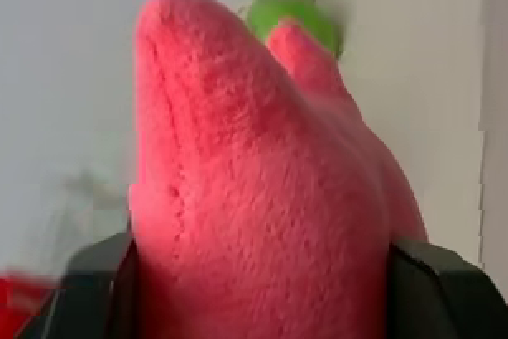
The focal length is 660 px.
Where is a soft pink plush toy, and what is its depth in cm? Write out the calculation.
Pixel: (270, 202)
Edge pixels: (140, 292), (384, 293)
Size in the image = sqrt((384 - 140)^2 + (293 - 292)^2) = 244 px
True size ≈ 3.2 cm
Distance from the camera = focal length * true size / size in the image = 660 * 3.2 / 244 = 8.7 cm
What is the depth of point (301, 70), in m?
0.110
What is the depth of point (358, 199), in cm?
8.4
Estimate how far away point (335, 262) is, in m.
0.081
